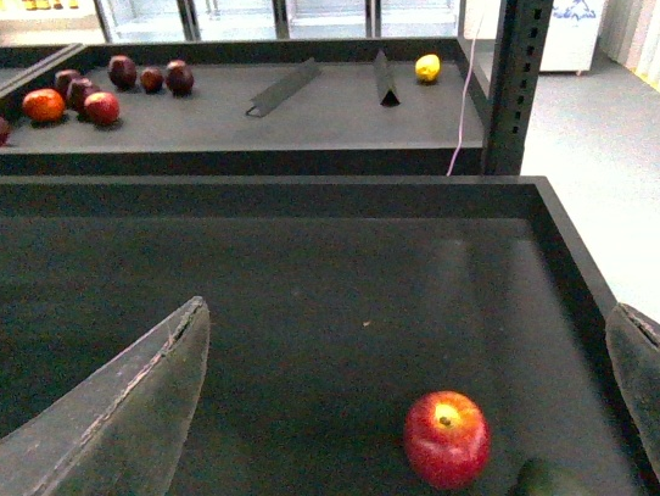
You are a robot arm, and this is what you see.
<question>Relative to the red apple at column 447, row 429, which way, right or left in the camera view, is the gripper's sideways misalignment?</question>
<answer>Left.</answer>
<question>If the gripper's shell got scuffed by the red apple at column 447, row 429, which side, right or left in the camera's view, would the scuff most likely be on?</question>
<answer>Right.</answer>
<question>Where should a text box go to avoid covering the green fruit at column 542, row 478, left or right?</question>
<answer>Left.</answer>
